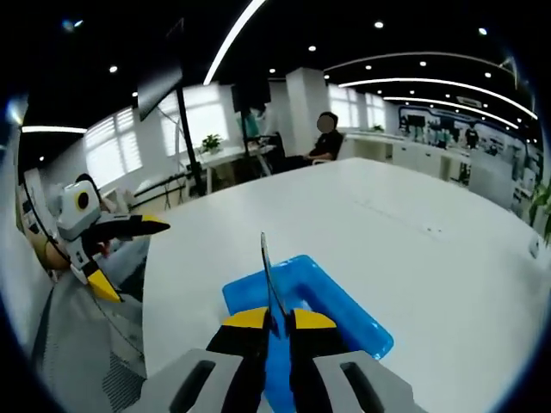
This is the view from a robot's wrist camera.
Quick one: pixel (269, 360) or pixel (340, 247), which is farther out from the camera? pixel (340, 247)
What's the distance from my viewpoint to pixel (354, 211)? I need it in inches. 17.5
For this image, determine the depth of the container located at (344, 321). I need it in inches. 7.0
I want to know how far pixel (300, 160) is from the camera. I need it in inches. 83.7
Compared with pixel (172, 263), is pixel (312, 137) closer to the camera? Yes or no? no
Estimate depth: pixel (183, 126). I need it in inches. 28.7
